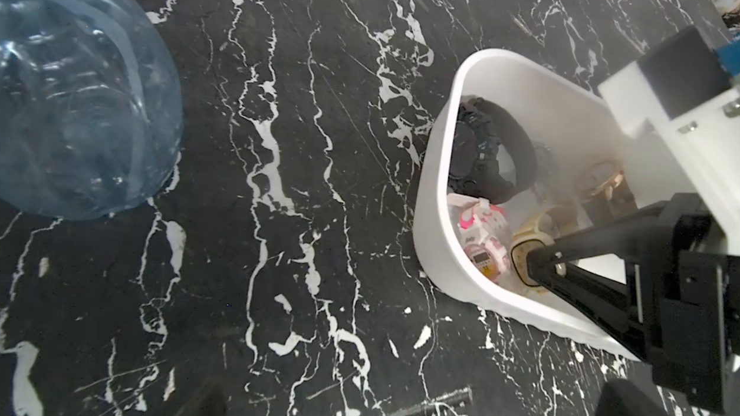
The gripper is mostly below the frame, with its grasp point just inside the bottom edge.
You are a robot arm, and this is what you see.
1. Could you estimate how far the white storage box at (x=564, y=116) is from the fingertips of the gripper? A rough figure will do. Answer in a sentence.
The distance separating the white storage box at (x=564, y=116) from the fingertips is 26cm.
